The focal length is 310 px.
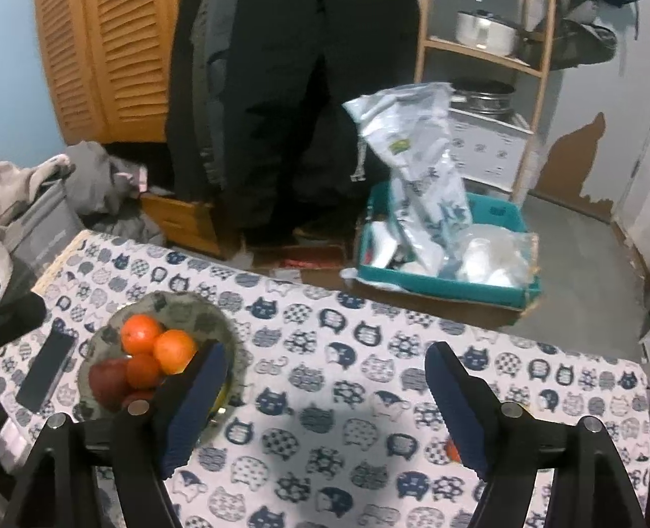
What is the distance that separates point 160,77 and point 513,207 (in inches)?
35.76

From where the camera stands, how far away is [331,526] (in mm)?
240

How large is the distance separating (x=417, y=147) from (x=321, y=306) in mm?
340

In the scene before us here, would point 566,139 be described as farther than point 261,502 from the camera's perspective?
Yes

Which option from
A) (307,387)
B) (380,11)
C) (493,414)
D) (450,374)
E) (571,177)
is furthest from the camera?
(571,177)

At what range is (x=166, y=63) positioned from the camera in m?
0.555

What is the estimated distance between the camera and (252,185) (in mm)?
590

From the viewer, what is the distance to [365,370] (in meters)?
0.373

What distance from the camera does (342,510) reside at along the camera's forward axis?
25.5 centimetres

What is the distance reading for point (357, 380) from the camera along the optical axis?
0.362 meters

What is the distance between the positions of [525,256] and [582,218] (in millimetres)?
1366

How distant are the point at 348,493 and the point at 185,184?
2.282ft

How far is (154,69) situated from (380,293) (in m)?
0.747

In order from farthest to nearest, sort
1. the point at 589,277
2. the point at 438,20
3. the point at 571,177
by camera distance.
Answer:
1. the point at 571,177
2. the point at 589,277
3. the point at 438,20

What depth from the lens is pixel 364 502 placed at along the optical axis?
0.262m

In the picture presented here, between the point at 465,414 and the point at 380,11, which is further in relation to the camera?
the point at 380,11

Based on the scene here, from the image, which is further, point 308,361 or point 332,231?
point 332,231

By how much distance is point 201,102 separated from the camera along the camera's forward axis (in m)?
0.522

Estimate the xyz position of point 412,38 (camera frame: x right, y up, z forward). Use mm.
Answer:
(211, 549, 592)

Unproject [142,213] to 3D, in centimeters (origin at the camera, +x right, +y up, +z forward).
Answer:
(-63.3, 17.4, 94.1)

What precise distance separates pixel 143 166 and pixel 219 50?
65.9 centimetres

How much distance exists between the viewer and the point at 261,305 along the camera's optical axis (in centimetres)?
44.2

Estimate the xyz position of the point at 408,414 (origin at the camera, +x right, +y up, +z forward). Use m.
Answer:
(0.101, -0.181, 0.337)
